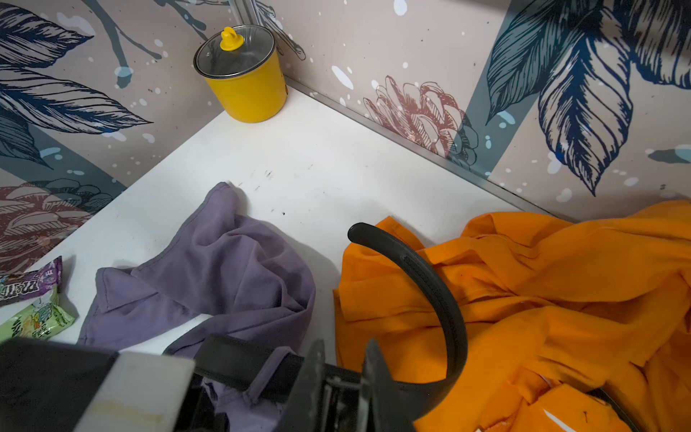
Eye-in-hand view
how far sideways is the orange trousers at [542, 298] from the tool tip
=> It's 244 millimetres right.
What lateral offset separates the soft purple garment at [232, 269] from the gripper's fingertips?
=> Maybe 176 millimetres left.
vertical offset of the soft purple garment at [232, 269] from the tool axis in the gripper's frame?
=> Move the gripper 153 millimetres down.
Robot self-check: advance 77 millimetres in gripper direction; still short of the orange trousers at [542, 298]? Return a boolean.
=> true
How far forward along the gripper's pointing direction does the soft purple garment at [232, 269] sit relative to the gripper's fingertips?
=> Still 238 millimetres.
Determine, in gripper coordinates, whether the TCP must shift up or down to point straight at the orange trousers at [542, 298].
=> Move down.
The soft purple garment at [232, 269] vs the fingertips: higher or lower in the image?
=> The soft purple garment at [232, 269] is higher in the image.
